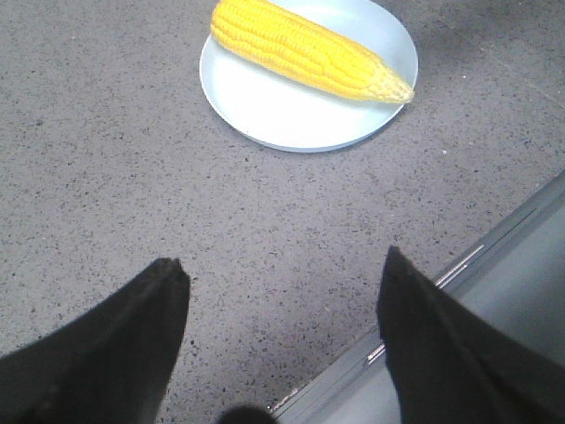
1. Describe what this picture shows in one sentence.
A yellow ear of corn lies on a pale blue plate on a speckled grey surface, with dark gripper fingers in the foreground and a smooth grey area at the lower right.
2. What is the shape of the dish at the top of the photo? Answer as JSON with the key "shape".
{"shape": "round"}
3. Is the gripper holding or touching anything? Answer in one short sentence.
No, the gripper is not holding anything.
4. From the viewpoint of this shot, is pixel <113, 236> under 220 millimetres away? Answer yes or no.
no
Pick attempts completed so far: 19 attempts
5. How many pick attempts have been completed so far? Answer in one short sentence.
19 pick attempts have been completed so far.
